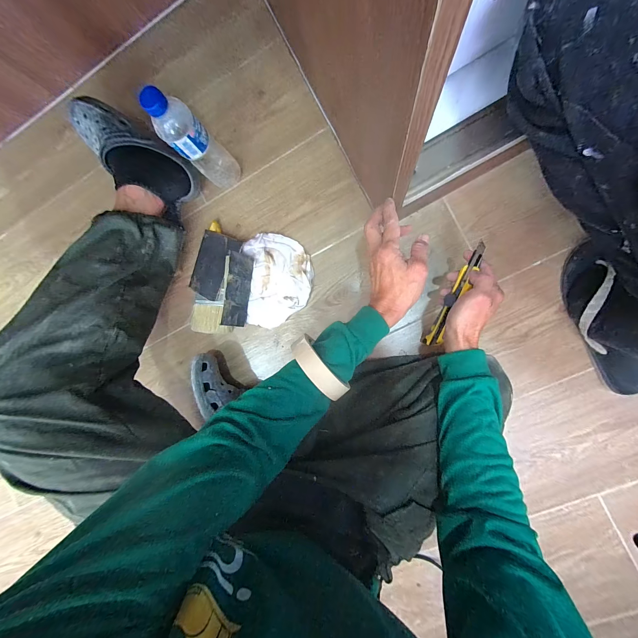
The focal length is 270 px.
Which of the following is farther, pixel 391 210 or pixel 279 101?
pixel 279 101

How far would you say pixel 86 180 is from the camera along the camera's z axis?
586 mm

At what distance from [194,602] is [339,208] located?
535 millimetres

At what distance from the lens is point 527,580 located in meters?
0.259

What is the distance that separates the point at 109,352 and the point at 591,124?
0.642m

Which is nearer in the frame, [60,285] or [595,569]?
[60,285]

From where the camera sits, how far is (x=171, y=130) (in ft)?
1.286

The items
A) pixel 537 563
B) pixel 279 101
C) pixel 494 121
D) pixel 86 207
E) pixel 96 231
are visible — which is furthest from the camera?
pixel 86 207

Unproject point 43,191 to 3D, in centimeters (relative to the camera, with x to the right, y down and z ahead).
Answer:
(-64.3, -29.8, 64.0)

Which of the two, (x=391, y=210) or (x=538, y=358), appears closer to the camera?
(x=391, y=210)

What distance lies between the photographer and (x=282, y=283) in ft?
1.740

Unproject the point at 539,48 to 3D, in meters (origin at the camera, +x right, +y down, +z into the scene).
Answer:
(0.209, -0.256, 0.259)

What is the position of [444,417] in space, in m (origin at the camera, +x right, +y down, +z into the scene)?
(0.170, 0.133, 0.371)

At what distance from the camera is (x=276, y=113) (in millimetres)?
533

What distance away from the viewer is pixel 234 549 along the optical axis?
0.282 metres

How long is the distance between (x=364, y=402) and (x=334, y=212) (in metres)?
0.348

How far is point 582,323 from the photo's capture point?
1.427ft

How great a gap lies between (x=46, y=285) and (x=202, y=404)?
29.1 cm

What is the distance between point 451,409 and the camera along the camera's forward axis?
0.360 metres

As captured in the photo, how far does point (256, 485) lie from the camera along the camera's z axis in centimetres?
31.2

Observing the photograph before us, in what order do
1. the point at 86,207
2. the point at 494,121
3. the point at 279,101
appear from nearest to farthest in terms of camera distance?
1. the point at 494,121
2. the point at 279,101
3. the point at 86,207

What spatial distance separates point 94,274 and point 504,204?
0.678 m

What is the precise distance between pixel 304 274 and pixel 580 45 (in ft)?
1.348
